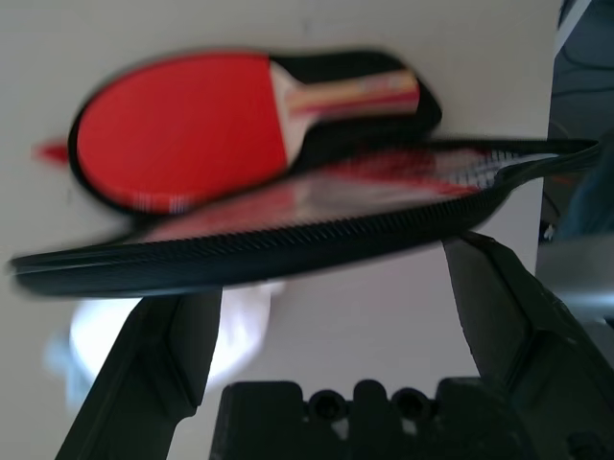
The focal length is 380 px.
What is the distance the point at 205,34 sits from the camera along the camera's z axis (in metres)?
0.371

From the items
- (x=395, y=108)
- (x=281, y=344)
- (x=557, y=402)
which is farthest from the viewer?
(x=395, y=108)

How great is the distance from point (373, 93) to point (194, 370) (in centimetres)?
28.2

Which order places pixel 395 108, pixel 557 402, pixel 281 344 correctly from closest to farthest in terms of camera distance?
1. pixel 557 402
2. pixel 281 344
3. pixel 395 108

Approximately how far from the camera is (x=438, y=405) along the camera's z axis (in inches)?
2.37

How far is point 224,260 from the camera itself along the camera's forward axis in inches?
3.25

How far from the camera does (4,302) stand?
0.746 feet

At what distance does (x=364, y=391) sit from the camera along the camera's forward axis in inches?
2.48

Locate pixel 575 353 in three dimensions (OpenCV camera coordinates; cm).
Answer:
(4.7, 2.1, 6.6)

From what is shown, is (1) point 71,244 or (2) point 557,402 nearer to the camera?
(2) point 557,402

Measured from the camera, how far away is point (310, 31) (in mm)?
378

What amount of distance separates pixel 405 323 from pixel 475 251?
13.9 centimetres

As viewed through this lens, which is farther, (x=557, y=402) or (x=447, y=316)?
(x=447, y=316)

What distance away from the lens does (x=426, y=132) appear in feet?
0.973

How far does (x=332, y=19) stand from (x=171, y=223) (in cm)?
28.0

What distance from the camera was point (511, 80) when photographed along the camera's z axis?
34.5 centimetres

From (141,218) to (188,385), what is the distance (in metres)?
0.200

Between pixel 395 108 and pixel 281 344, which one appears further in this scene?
pixel 395 108

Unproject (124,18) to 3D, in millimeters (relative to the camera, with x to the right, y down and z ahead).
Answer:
(-187, -217, 381)

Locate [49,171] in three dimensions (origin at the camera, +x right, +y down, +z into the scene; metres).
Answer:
(-0.193, -0.045, 0.279)

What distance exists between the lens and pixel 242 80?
31.9 centimetres

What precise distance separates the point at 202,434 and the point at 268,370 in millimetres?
45

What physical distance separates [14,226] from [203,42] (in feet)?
0.766
